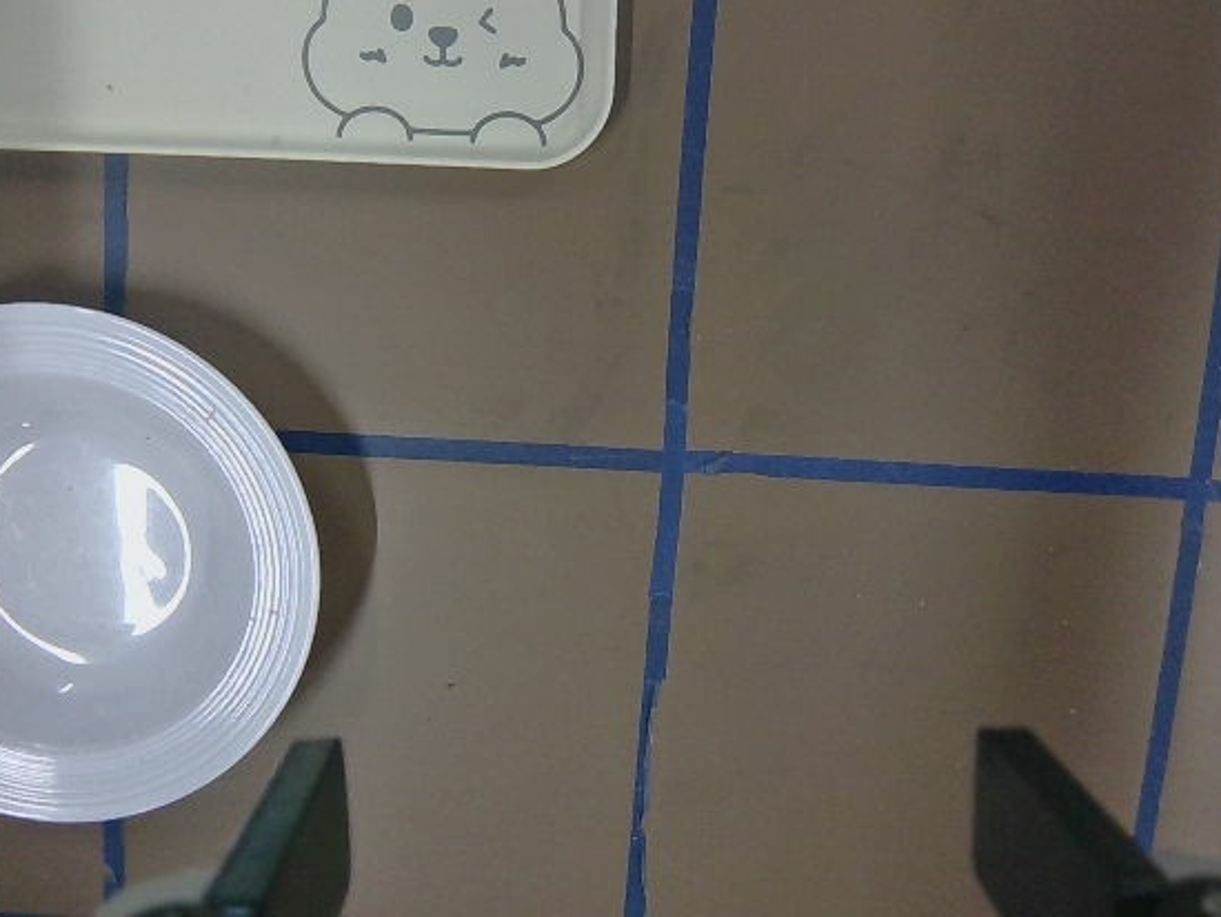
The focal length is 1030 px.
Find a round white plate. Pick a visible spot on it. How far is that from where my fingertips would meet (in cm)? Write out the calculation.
Where the fingertips would meet: pixel (653, 756), depth ≈ 16.0 cm
Round white plate: pixel (92, 573), depth ≈ 45.8 cm
Ahead = object depth - fingertip depth = 45.8 - 16.0 = 29.8 cm
Right of the fingertips ≈ -22.7 cm
Down from the fingertips ≈ 2.7 cm
Total distance = √(ahead² + right² + down²) = √(29.8² + (-22.7)² + 2.7²) = 37.6 cm
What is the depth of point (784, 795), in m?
0.485
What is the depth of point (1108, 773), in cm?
48.6
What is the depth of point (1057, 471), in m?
0.463
